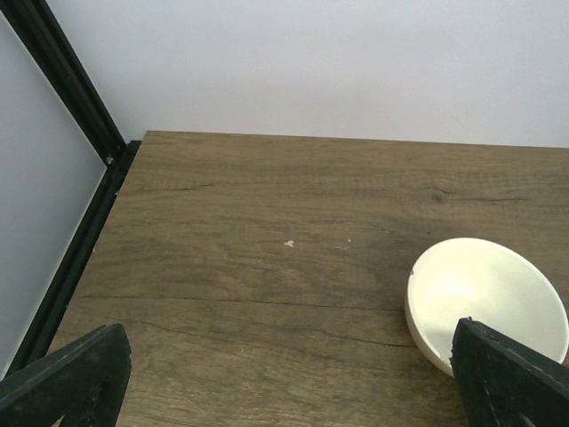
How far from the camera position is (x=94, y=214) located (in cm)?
44.2

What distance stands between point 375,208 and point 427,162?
0.101 m

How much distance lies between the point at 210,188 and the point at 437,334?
0.944 feet

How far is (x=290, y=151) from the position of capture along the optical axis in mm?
449

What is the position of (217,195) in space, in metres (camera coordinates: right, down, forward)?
(-0.084, -0.025, 0.412)

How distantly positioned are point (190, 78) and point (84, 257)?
0.238 metres

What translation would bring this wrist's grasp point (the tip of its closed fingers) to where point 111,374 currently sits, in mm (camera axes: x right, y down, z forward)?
(-45, 5, -9)

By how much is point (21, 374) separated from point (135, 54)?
403 millimetres

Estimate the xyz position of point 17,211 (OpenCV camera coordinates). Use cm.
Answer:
(-27.9, -0.5, 35.5)

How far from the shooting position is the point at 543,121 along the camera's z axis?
410 mm

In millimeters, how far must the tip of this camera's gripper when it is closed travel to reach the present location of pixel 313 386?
227

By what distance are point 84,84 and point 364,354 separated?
43.1 centimetres

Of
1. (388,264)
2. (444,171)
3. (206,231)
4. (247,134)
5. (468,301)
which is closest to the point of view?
(468,301)

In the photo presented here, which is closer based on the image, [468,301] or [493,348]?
[493,348]

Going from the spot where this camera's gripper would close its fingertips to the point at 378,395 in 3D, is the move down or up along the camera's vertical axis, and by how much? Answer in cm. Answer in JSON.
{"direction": "down", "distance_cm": 11.4}

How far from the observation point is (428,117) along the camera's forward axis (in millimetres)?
421

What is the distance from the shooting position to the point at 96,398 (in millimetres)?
82

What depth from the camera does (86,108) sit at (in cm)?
42.0

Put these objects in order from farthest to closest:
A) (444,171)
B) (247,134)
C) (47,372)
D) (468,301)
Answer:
(247,134) > (444,171) > (468,301) > (47,372)

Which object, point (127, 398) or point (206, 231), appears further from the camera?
point (206, 231)

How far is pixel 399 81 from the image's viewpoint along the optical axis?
15.13 inches

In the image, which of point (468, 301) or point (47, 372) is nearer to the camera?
point (47, 372)

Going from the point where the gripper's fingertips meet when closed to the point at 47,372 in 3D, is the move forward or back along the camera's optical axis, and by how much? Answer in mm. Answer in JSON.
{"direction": "back", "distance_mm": 30}

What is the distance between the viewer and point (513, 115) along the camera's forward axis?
16.01 inches

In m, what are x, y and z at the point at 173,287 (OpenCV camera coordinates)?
(-0.114, 0.071, 0.348)

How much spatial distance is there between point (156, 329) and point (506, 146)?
0.464m

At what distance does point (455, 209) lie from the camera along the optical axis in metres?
0.390
